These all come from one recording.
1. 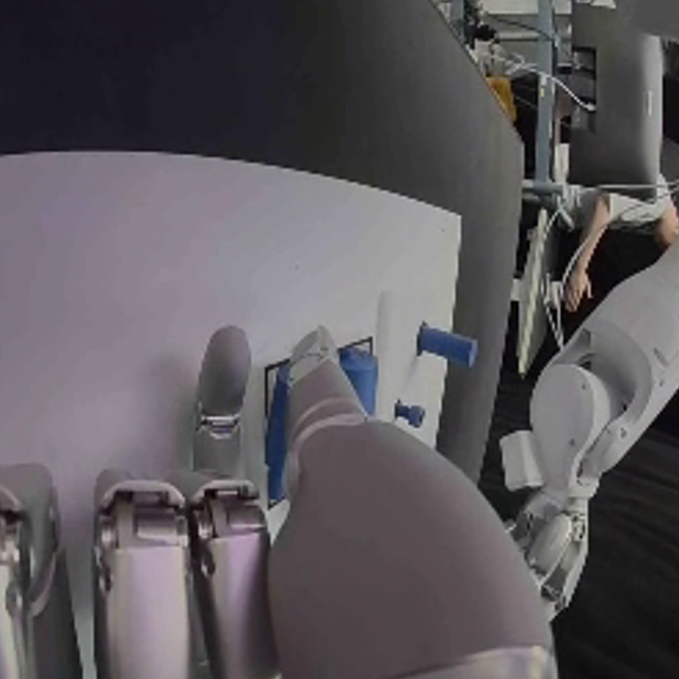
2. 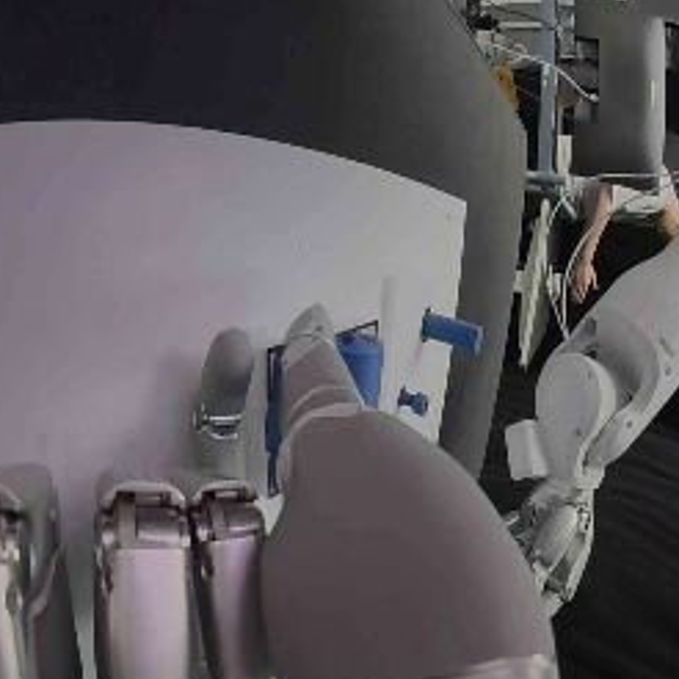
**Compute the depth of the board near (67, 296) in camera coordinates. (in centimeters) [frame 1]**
roughly 8.8 cm

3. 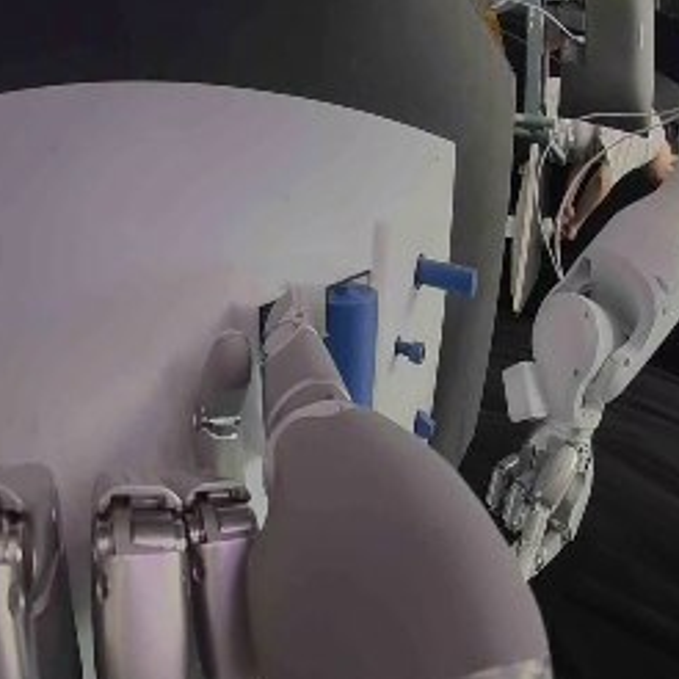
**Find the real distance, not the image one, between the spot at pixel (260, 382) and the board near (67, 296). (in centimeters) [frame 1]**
roughly 8.3 cm

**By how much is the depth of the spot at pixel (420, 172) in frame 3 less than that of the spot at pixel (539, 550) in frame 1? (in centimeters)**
7.6 cm

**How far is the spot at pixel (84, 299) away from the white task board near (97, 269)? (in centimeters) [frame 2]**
roughly 0.8 cm

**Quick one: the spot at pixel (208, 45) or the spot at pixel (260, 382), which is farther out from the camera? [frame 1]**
the spot at pixel (260, 382)

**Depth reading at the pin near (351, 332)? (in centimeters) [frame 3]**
roughly 16.1 cm

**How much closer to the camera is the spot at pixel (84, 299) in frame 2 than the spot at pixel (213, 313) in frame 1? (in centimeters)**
4.2 cm

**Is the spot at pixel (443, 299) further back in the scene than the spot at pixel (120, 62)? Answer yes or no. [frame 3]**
yes

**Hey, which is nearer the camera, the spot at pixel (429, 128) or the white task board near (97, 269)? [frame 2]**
the white task board near (97, 269)

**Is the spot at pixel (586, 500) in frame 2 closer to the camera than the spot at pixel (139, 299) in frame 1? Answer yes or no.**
no

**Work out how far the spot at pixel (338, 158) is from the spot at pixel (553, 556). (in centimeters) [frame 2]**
roughly 36.2 cm

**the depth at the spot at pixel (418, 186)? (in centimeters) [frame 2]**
roughly 25.1 cm

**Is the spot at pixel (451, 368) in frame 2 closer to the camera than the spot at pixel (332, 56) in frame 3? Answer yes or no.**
no

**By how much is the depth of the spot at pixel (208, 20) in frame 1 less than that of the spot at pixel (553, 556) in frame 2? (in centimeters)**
21.3 cm

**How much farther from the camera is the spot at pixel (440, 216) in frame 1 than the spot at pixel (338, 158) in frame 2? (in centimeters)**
12.5 cm

